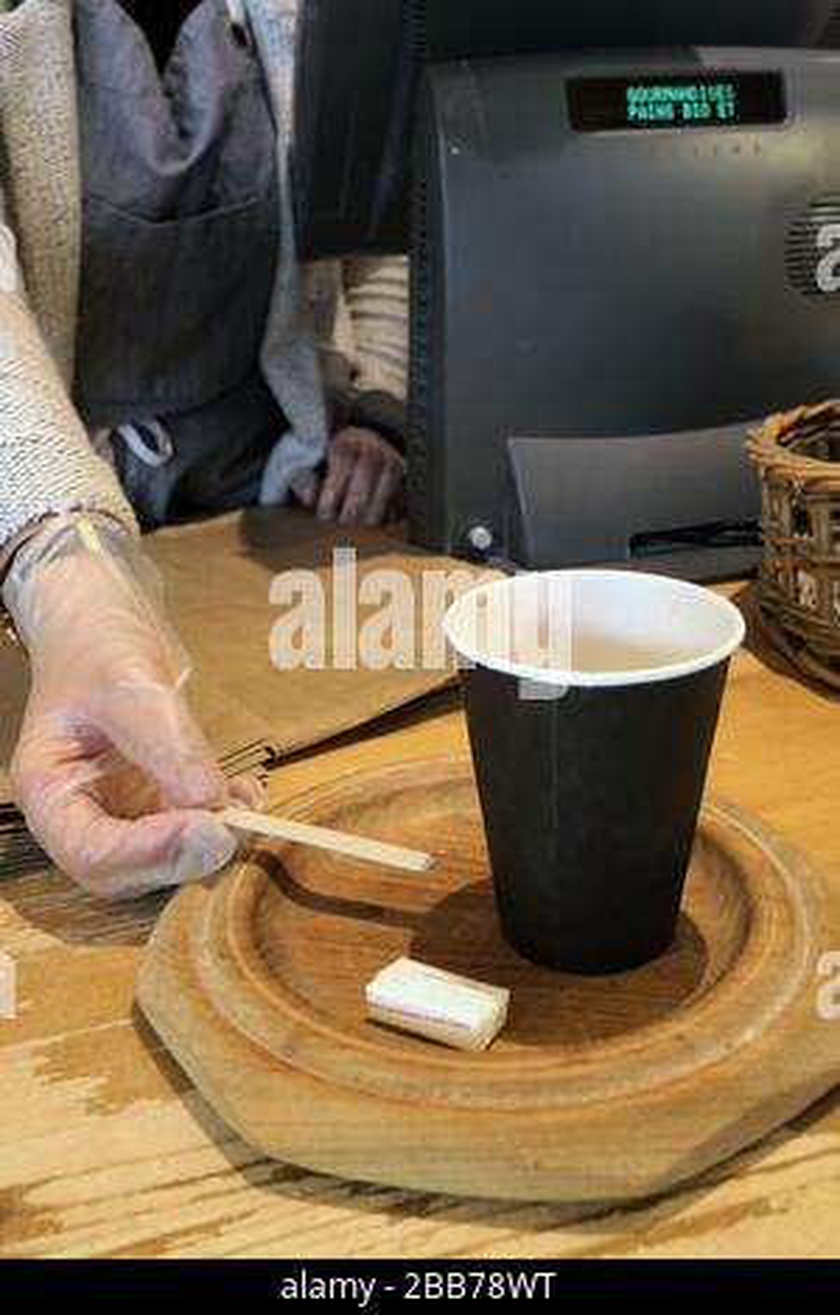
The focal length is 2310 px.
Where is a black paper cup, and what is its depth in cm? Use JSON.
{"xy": [592, 754], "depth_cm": 61.3}
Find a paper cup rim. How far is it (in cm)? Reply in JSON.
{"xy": [600, 675], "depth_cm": 60.0}
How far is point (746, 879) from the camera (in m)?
0.669
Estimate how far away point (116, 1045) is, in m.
0.628
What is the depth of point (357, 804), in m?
0.724
